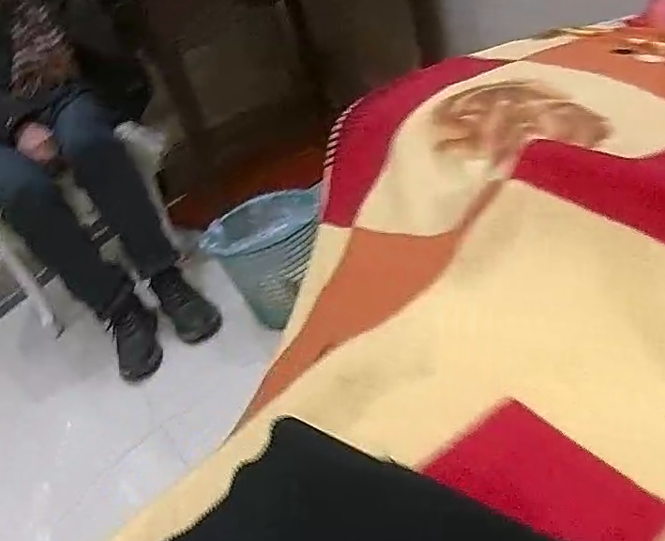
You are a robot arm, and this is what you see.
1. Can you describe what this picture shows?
A patterned cover in cream, red, orange and black is draped in the foreground, with a blue-green basket beside it and a seated person in dark trousers and dark shoes on a pale, shiny floor.
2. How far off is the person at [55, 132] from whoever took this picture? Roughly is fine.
4 ft.
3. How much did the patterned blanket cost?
I can't tell the blanket's price from the photo.
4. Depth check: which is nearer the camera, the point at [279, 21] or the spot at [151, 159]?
The spot at [151, 159].
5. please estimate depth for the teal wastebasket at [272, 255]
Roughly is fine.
4 ft.
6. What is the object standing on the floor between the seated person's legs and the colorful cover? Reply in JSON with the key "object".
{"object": "wastebasket"}
